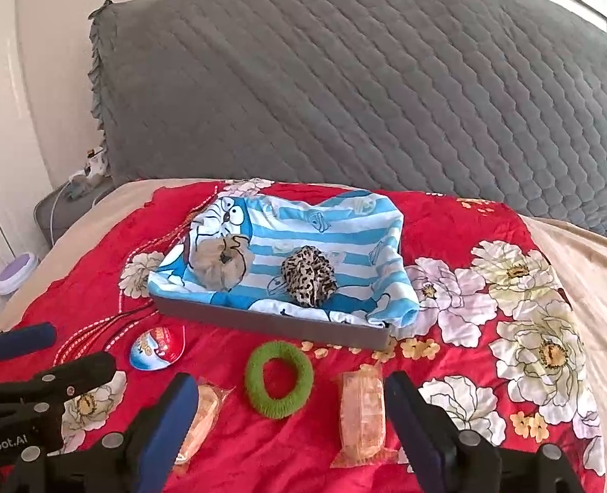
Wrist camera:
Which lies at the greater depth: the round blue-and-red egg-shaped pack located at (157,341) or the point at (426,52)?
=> the point at (426,52)
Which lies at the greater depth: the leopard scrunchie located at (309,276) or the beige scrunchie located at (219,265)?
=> the beige scrunchie
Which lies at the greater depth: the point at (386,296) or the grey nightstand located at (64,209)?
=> the grey nightstand located at (64,209)
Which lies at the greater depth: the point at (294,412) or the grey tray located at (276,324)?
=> the grey tray located at (276,324)
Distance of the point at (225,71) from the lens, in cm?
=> 63.5 cm
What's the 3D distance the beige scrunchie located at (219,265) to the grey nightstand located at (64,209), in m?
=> 0.869 m
